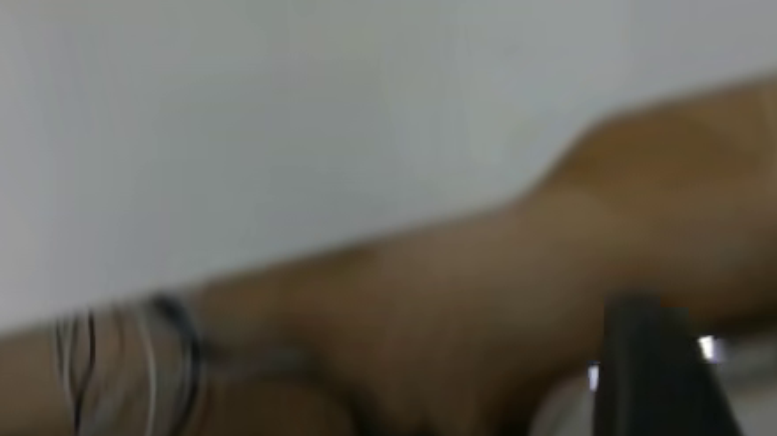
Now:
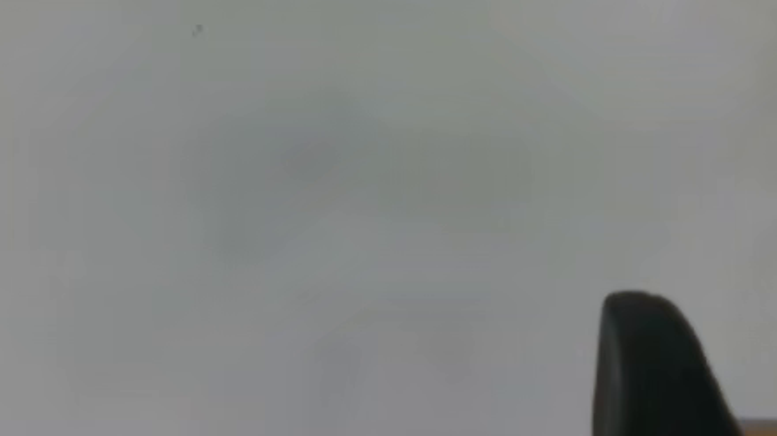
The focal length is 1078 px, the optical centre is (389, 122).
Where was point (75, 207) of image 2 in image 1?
out of view
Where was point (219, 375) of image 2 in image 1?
[106, 200]
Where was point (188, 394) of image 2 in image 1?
[79, 228]
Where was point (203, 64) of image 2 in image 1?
out of view
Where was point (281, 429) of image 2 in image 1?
[187, 237]
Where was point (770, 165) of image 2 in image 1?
out of view
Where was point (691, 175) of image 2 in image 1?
out of view
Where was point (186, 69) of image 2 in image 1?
out of view
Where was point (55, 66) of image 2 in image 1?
out of view
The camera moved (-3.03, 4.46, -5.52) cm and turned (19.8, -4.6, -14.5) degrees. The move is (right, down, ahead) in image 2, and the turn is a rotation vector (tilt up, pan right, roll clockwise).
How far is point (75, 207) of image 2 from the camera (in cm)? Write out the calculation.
Match in image 1: out of view, so can't triangulate
Depth by eye ≈ 51.2 cm
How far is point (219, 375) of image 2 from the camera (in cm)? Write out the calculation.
Match in image 1: (106, 200)
Lens distortion: small
Corrected for the turn = (106, 200) rotated by (-19.8, 4.6, 14.5) degrees = (119, 520)
Parallax in y = 520 - 375 = 145 px
Pixels from centre = 520 - 122 = 398 px
Depth = (focal length · move down - pixels from centre · move ahead) / parallax = (1078 · 4.46 - 398 · (-5.52)) / 145 = (4807.88 - (-2196.96)) / 145 = 7004.84 / 145 = 48.3 cm
